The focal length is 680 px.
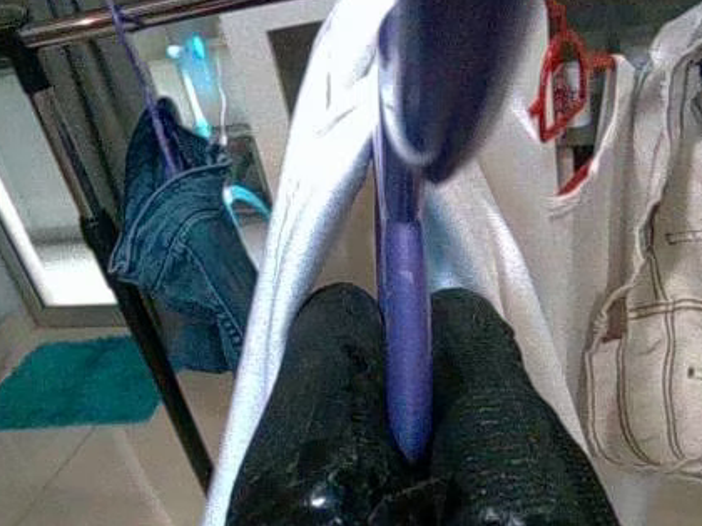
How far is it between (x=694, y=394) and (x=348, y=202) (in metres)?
0.499

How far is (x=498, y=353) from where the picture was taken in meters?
0.073

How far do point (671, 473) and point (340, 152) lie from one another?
0.489 meters

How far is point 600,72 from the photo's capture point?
44.7 centimetres

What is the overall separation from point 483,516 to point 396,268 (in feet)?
0.096

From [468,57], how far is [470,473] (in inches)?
1.54

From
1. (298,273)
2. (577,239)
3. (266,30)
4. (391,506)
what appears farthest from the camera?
(266,30)

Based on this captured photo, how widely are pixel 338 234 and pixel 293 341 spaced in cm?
2.1

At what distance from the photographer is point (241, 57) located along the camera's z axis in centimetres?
87.5

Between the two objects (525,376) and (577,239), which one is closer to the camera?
(525,376)

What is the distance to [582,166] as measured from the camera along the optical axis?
45.0 centimetres

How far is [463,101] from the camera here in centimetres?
6.7

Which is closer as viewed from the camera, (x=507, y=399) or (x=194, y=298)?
(x=507, y=399)

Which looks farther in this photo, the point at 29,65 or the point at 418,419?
the point at 29,65

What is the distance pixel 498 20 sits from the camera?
6.2 centimetres

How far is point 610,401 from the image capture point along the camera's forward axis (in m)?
0.497

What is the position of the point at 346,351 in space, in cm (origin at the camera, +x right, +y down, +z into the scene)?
(0.0, 0.9, 7.2)

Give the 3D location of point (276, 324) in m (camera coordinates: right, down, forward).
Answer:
(-0.010, 0.008, 0.091)

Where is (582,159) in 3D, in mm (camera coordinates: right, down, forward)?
(159, -71, 453)

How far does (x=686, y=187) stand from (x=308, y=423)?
467 mm

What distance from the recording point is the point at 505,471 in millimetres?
59

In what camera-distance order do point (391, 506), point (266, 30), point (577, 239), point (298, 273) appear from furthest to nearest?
point (266, 30) > point (577, 239) > point (298, 273) > point (391, 506)

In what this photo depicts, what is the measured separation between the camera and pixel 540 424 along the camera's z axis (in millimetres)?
64
